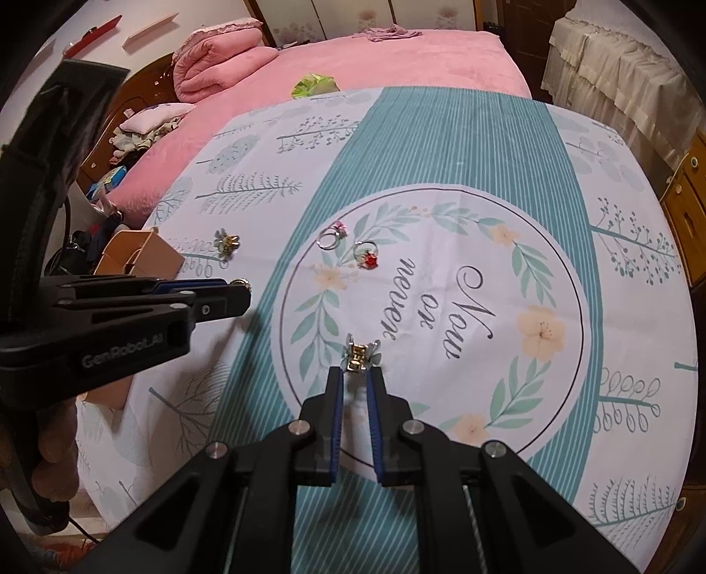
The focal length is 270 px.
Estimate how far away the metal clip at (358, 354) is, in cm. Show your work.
Actual size ≈ 1.5 cm
Endpoints: (343, 351), (372, 357)
Size in the image = √((372 − 343)² + (357 − 351)²) = 30 px
Depth = focal length × actual size / size in the image = 270 × 1.5 / 30 = 13.5 cm
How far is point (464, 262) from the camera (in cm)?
15.8
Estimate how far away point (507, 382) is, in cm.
12.3
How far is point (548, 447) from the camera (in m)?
0.101
